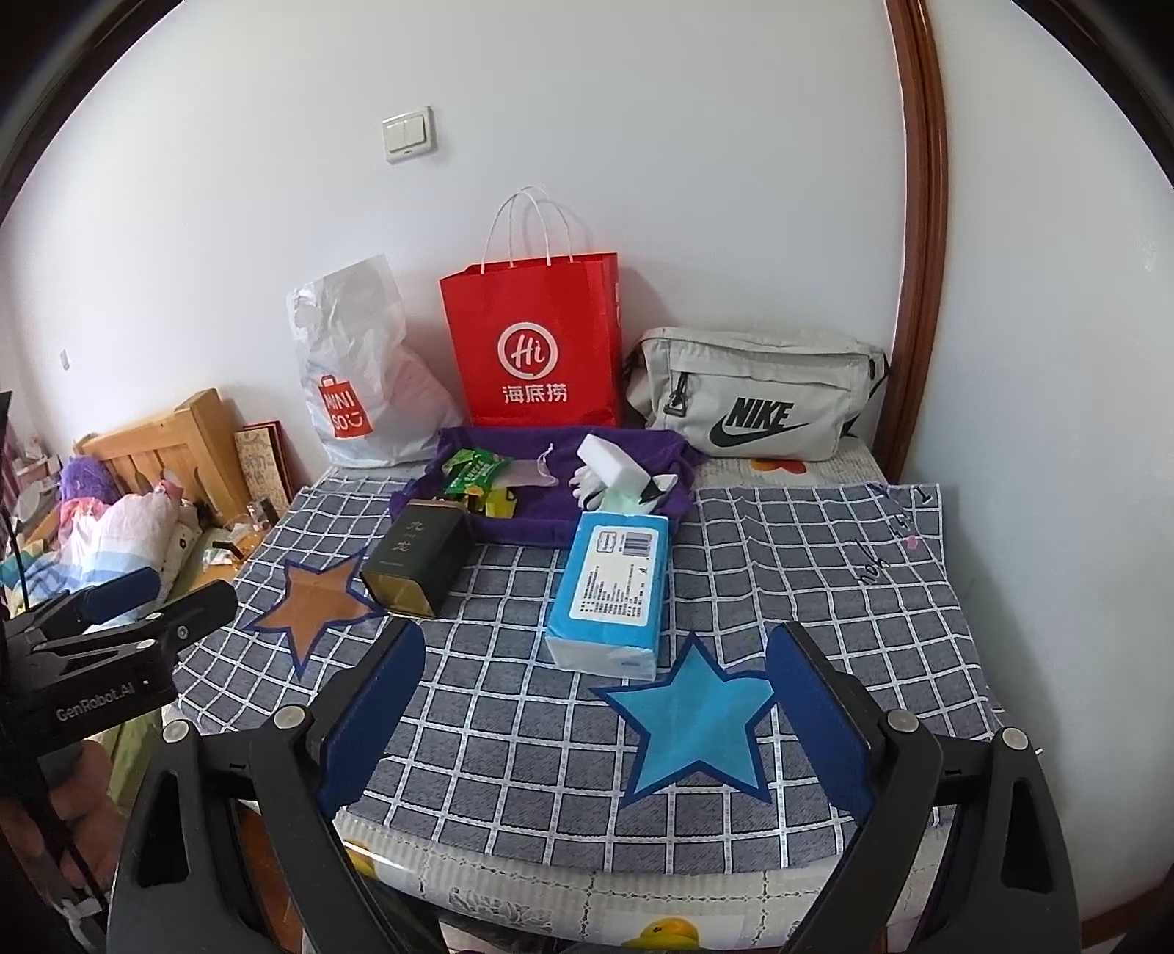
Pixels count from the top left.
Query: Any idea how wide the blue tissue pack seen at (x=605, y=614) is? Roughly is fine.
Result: about 9 centimetres
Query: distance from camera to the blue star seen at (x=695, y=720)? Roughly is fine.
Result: about 33 centimetres
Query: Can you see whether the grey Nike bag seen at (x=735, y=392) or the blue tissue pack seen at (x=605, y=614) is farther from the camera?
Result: the grey Nike bag
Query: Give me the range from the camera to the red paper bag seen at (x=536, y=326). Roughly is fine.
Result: about 57 centimetres
